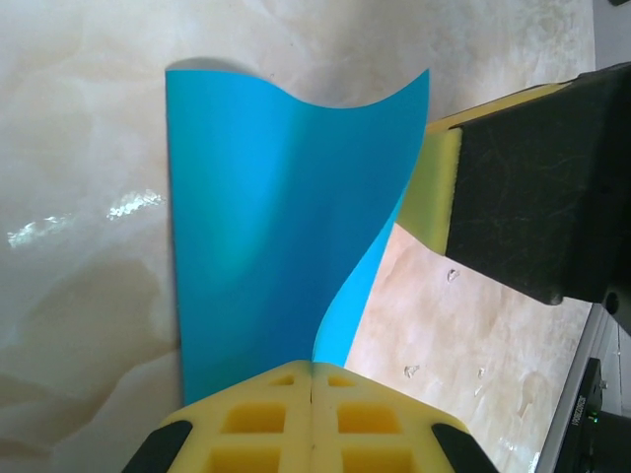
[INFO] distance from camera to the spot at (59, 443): 7 centimeters
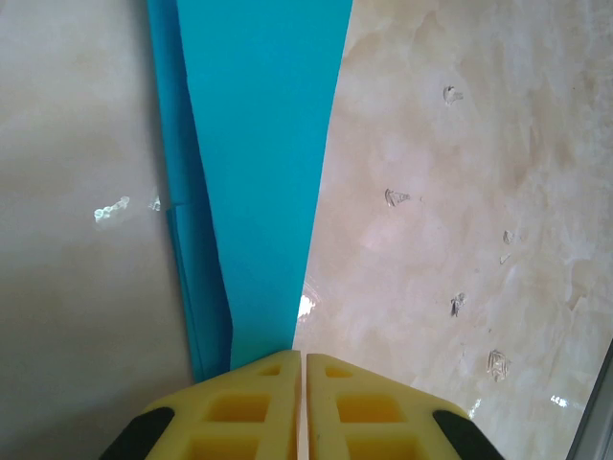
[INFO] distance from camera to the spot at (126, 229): 7 centimeters
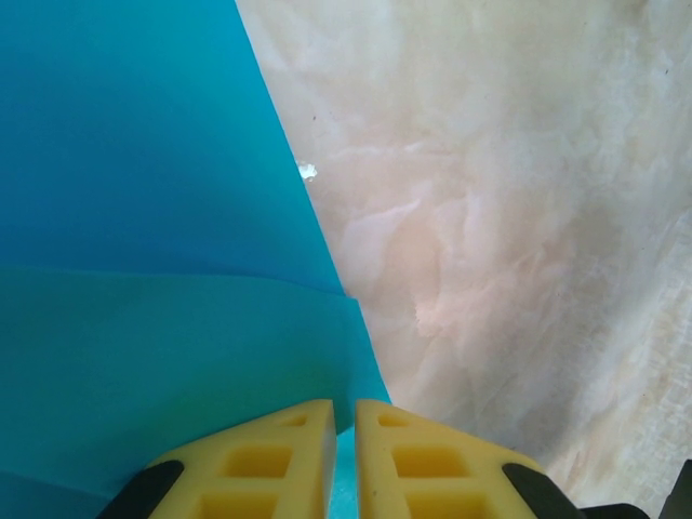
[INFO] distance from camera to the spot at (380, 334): 10 centimeters
